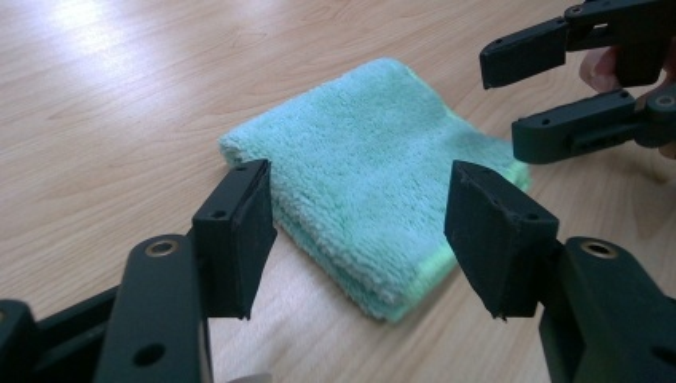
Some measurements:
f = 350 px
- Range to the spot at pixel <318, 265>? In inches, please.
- Approximately 6.4 in
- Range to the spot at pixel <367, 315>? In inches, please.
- Approximately 6.0 in
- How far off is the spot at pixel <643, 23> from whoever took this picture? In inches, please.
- Approximately 6.2 in
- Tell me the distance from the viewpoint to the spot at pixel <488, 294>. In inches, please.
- Approximately 3.0 in
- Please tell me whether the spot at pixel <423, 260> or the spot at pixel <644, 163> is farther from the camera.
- The spot at pixel <644, 163>
